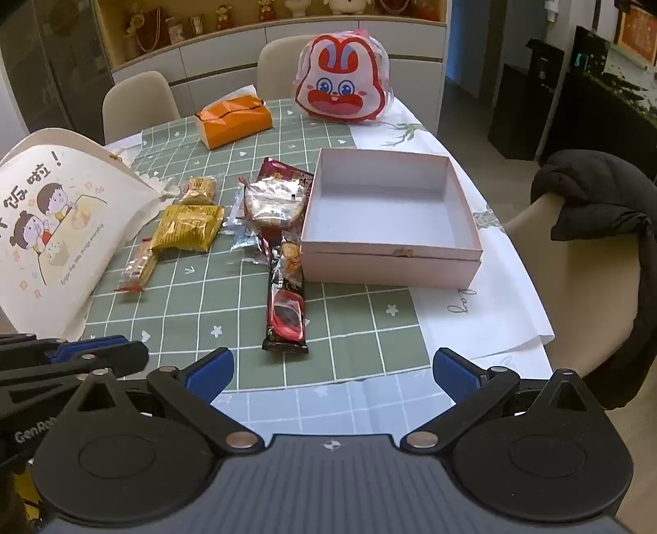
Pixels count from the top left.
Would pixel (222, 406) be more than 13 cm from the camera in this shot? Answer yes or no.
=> Yes.
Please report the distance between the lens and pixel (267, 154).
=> Around 55.3 cm.
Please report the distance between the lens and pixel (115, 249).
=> Around 39.9 cm.
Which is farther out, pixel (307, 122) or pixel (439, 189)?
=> Pixel (307, 122).
